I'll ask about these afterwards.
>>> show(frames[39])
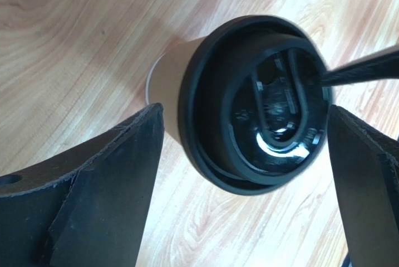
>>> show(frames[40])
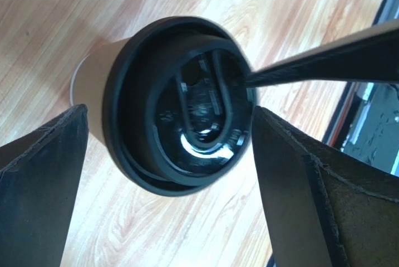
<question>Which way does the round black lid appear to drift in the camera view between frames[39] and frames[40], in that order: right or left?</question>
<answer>left</answer>
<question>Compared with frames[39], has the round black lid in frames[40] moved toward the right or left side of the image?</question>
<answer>left</answer>
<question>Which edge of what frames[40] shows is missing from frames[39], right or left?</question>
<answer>right</answer>
